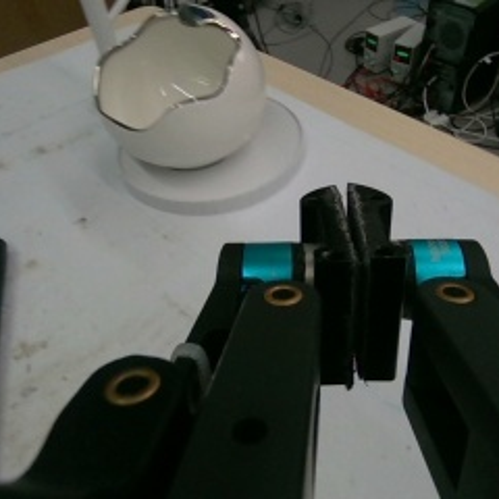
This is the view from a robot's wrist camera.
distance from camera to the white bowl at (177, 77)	39.7 centimeters
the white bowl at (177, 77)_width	12.2 centimeters
